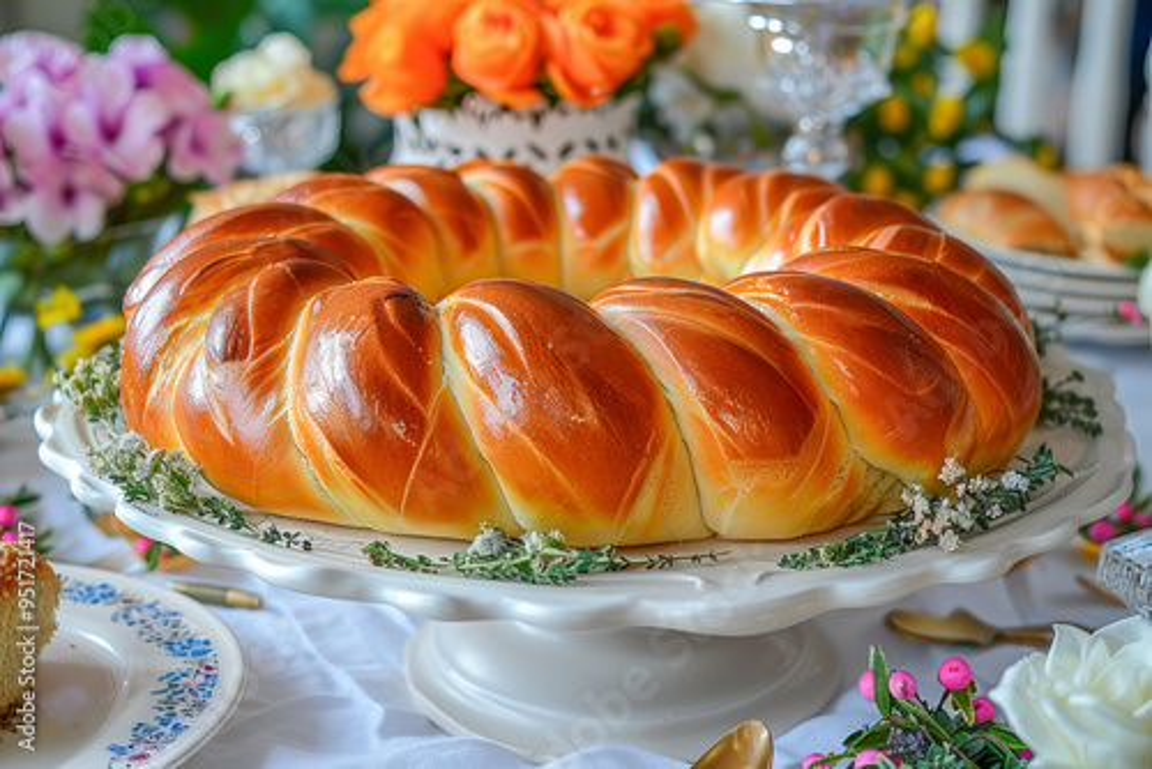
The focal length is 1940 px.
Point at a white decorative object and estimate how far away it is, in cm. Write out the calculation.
Pixel: (514, 134)
Opposite edges: (395, 139), (634, 127)
Span in pixels = √((634 - 395)² + (139 - 127)²) = 239 px
Actual span ≈ 11.0 cm
Depth = focal length · actual span / span in pixels = 1940 · 11.0 / 239 = 89.3 cm
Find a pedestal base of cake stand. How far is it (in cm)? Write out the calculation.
Pixel: (616, 682)
Opposite edges: (408, 682), (837, 687)
Span in pixels = √((837 - 408)² + (687 - 682)²) = 429 px
Actual span ≈ 14.1 cm
Depth = focal length · actual span / span in pixels = 1940 · 14.1 / 429 = 63.8 cm
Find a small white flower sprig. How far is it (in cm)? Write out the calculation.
Pixel: (526, 560)
Opposite edges: (365, 551), (720, 556)
Span in pixels = √((720 - 365)² + (556 - 551)²) = 355 px
Actual span ≈ 10.5 cm
Depth = focal length · actual span / span in pixels = 1940 · 10.5 / 355 = 57.4 cm
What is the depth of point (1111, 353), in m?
0.892
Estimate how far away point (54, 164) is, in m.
0.800
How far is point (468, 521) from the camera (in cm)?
58.8
